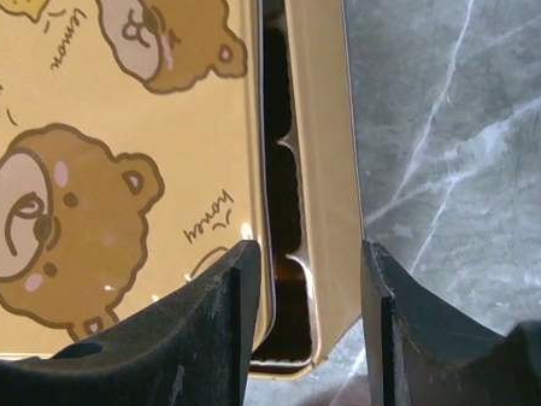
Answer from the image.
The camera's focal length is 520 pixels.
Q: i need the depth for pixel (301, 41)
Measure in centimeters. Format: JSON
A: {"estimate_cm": 18.3}
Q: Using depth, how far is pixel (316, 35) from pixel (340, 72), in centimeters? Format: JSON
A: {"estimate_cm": 2.7}
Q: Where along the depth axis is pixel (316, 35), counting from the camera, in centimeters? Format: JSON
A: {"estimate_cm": 19.6}
